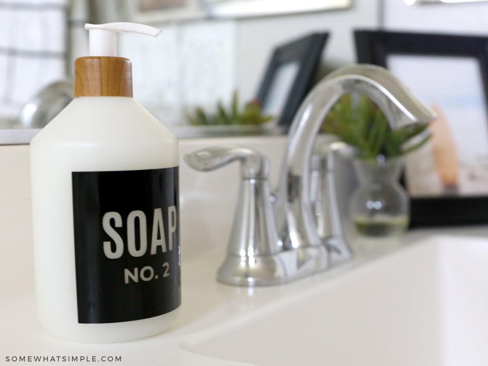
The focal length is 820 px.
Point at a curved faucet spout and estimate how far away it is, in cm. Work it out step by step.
Position in the image: (307, 134)
Opposite edges: (280, 234), (381, 67)
Size in pixels = sqrt((381 - 280)^2 + (234 - 67)^2) = 195 px
True size ≈ 16.0 cm
Distance from the camera = focal length * true size / size in pixels = 820 * 16.0 / 195 = 67.3 cm
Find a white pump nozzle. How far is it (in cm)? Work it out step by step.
Position in the image: (109, 36)
Opposite edges: (88, 42), (159, 29)
Size in pixels = sqrt((159 - 88)^2 + (42 - 29)^2) = 72 px
True size ≈ 4.4 cm
Distance from the camera = focal length * true size / size in pixels = 820 * 4.4 / 72 = 50.1 cm
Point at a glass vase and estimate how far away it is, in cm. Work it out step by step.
Position in the image: (379, 198)
Opposite edges: (378, 156), (382, 236)
Size in pixels = sqrt((382 - 378)^2 + (236 - 156)^2) = 80 px
True size ≈ 8.2 cm
Distance from the camera = focal length * true size / size in pixels = 820 * 8.2 / 80 = 84.0 cm
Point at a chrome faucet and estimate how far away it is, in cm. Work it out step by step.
Position in the image: (296, 185)
Opposite edges: (236, 283), (380, 68)
Size in pixels = sqrt((380 - 236)^2 + (283 - 68)^2) = 259 px
True size ≈ 20.9 cm
Distance from the camera = focal length * true size / size in pixels = 820 * 20.9 / 259 = 66.2 cm
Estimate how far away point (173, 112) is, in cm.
92.3
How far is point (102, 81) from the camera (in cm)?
50.9
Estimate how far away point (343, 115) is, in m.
0.853
